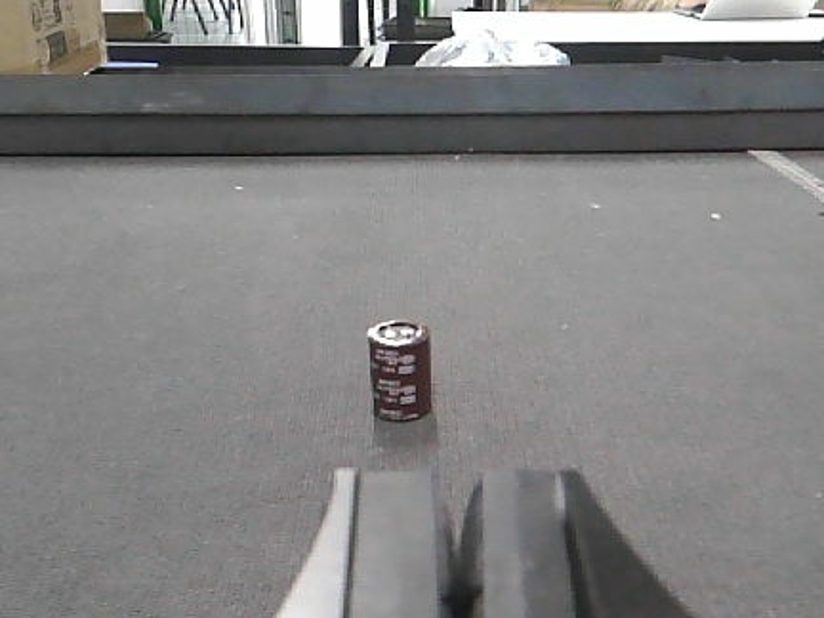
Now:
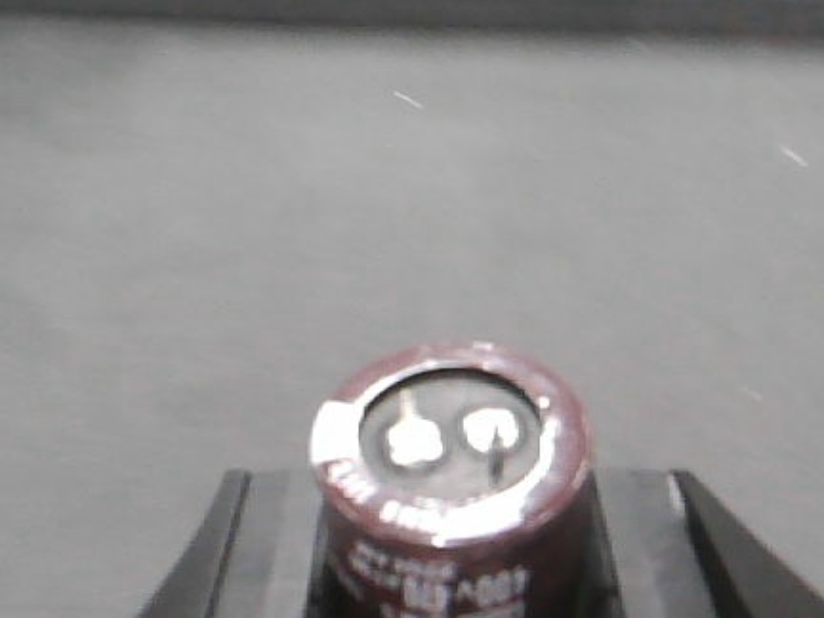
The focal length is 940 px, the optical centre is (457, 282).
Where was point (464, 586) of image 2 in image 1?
moved
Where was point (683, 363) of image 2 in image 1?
[504, 317]
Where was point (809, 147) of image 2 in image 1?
[610, 202]
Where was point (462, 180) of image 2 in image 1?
[291, 229]
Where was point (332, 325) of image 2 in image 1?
[151, 313]
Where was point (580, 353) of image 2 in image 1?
[405, 316]
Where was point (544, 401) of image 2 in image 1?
moved
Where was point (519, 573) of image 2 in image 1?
moved
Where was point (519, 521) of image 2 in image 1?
moved
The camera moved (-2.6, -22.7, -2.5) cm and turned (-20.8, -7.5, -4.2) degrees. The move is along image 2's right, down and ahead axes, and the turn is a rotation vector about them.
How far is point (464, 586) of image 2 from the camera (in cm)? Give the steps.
Match in image 1: it moved, so can't triangulate
Depth by eye ≈ 9.9 cm
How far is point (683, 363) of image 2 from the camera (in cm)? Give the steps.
Match in image 1: (504, 317)
Lens distortion: small
Corrected for the turn = (504, 317) rotated by (20.8, 7.5, 4.2) degrees = (647, -30)
Parallax in y = -30 − 363 = -393 px
Pixels from centre = -30 − 282 = -312 px
Depth = (focal length × move down − pixels from centre × move ahead) / parallax = (940 × (-22.7) − (-312) × (-2.5)) / (-393) = (-21338 − 780) / (-393) = -22118 / (-393) = 56.3 cm
